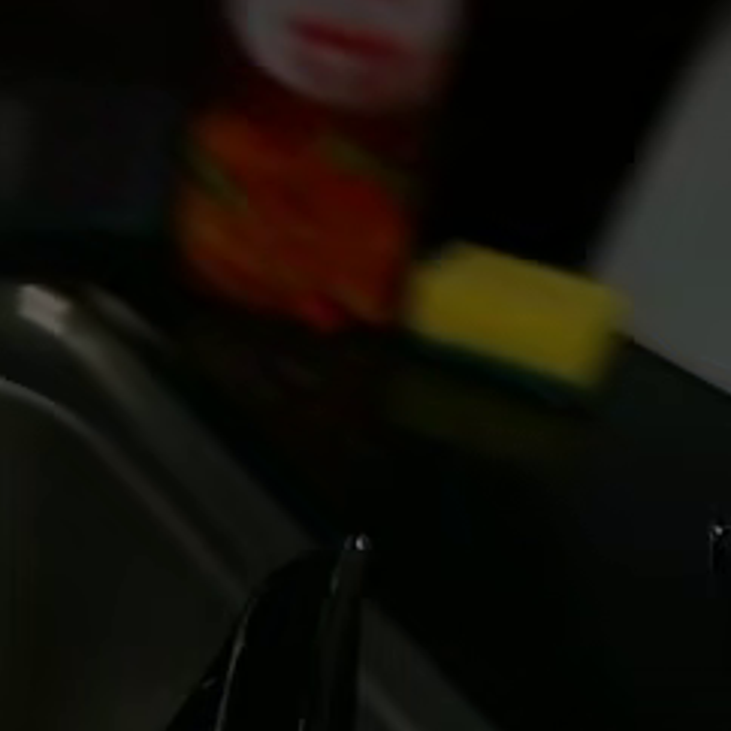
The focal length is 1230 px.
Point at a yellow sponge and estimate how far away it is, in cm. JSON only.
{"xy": [539, 321], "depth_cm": 45.8}
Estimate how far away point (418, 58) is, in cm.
43.4
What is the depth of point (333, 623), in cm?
9.0
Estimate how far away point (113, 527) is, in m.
0.40
